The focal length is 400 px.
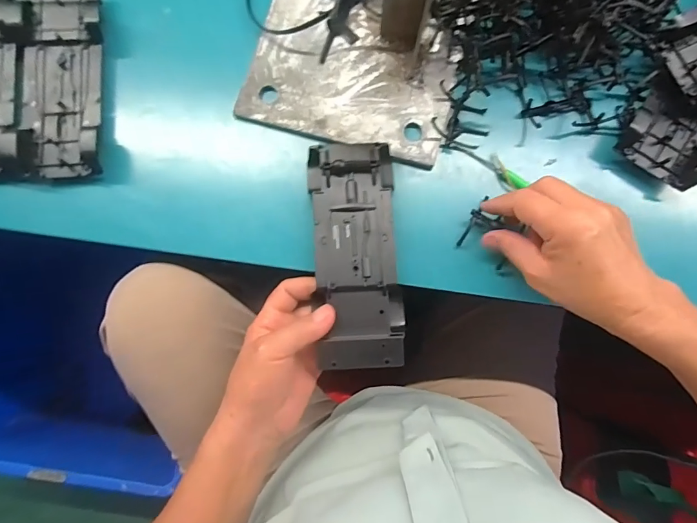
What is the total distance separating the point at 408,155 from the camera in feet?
1.22

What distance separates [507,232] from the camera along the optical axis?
1.085ft

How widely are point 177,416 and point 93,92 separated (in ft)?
1.04

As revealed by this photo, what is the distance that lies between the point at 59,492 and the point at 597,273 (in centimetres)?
135.3

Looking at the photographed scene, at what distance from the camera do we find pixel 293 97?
0.39m

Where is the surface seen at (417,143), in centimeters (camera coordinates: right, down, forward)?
(6.5, -11.1, 37.5)

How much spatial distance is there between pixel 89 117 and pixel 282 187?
186 mm

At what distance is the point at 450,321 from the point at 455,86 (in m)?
0.38

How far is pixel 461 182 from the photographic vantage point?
1.247 feet

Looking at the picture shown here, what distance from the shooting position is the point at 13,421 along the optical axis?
0.87m

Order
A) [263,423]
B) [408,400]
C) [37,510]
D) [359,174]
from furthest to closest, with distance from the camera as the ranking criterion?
[37,510], [408,400], [359,174], [263,423]

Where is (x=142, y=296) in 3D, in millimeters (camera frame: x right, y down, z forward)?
(-190, 33, 376)

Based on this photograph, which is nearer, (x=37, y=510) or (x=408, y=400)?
(x=408, y=400)

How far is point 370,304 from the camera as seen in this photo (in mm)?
339

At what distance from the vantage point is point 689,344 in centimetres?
26.4

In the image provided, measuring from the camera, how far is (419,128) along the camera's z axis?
1.240 ft

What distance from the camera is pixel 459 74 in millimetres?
385

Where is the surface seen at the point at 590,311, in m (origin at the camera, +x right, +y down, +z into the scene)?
(0.173, 0.036, 0.284)

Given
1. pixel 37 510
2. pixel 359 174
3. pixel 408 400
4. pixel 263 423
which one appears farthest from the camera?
pixel 37 510

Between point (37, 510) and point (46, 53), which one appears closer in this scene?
point (46, 53)

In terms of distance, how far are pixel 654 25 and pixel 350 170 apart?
0.30m

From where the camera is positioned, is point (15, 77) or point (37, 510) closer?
point (15, 77)

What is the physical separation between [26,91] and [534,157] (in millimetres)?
478
